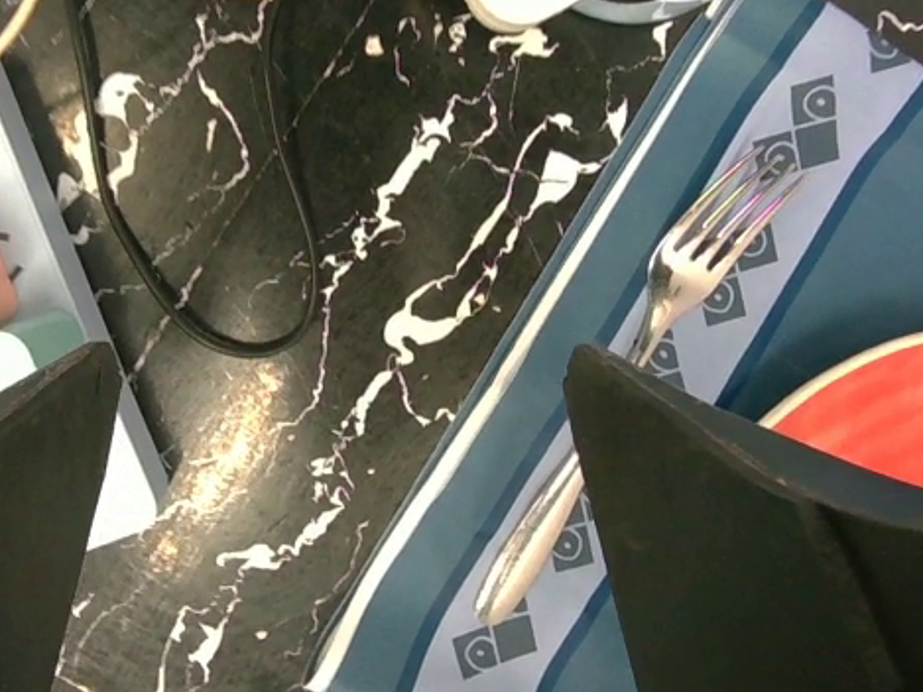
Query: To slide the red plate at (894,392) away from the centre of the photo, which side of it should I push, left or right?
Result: left
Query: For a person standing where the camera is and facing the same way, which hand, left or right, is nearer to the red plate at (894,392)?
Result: right
